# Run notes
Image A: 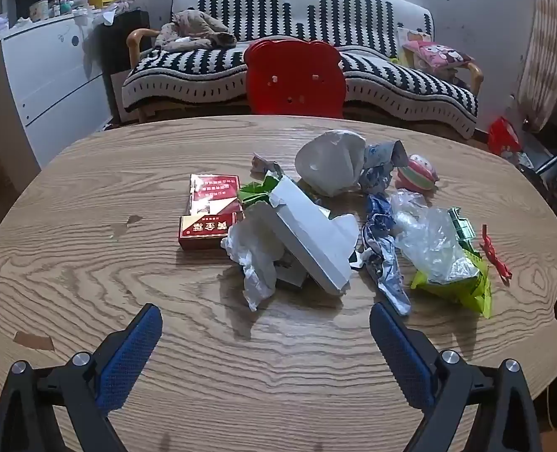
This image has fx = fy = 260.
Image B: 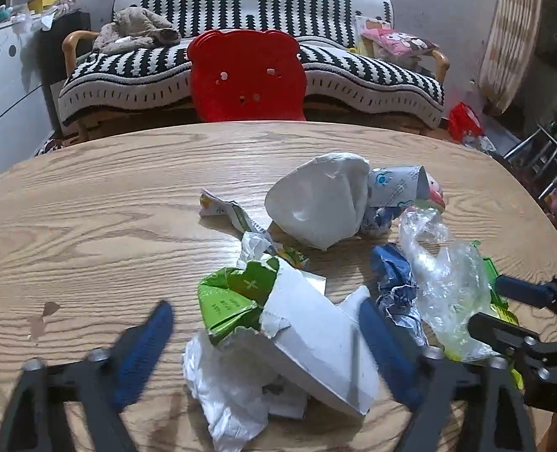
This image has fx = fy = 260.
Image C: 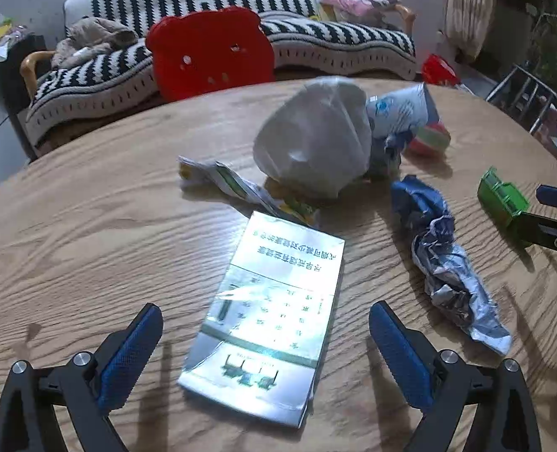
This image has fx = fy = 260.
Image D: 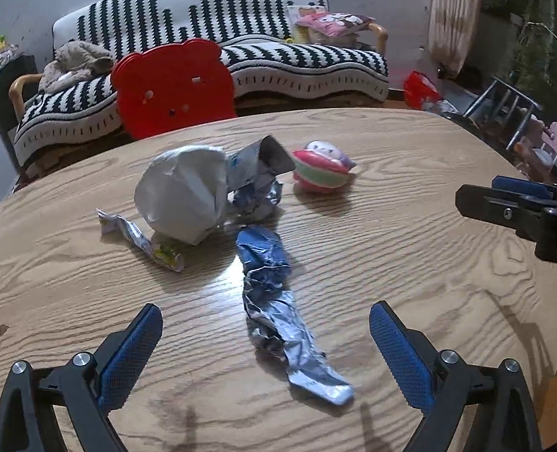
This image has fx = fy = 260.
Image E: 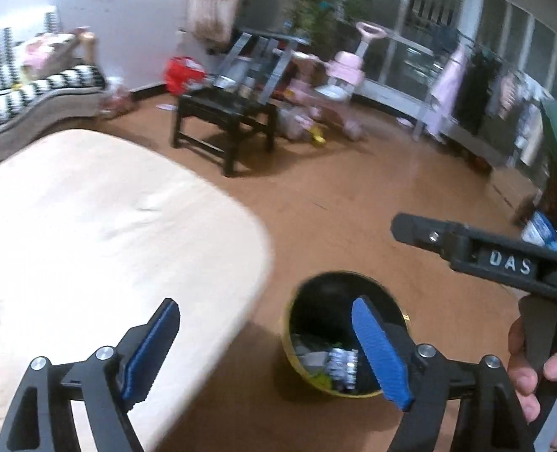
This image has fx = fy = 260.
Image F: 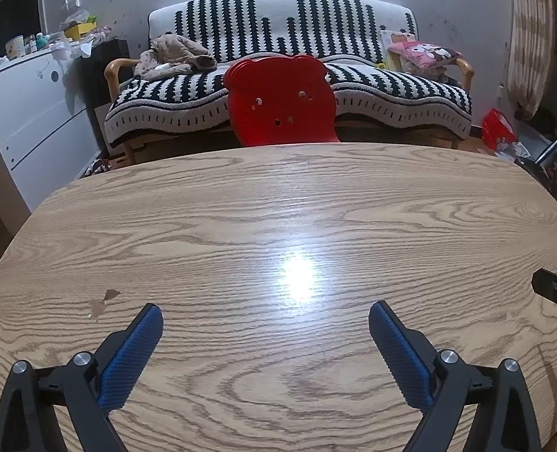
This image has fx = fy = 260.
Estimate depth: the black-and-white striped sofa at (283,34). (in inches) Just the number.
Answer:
44.2
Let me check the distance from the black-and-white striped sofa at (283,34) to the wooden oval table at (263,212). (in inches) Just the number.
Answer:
51.8
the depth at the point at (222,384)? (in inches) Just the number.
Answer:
6.5
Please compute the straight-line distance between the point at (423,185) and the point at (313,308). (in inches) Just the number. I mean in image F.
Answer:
10.8
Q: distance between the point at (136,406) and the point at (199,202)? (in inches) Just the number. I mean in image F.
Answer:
9.9
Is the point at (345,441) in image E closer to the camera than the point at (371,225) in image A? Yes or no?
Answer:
No.
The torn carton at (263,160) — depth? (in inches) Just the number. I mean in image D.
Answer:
6.7
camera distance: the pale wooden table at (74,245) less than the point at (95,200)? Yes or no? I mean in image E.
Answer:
Yes.
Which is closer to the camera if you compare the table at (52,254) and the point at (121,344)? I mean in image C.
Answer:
point at (121,344)
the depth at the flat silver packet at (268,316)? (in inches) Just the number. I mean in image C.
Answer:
4.5
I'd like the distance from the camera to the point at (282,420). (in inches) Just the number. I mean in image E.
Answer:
18.2
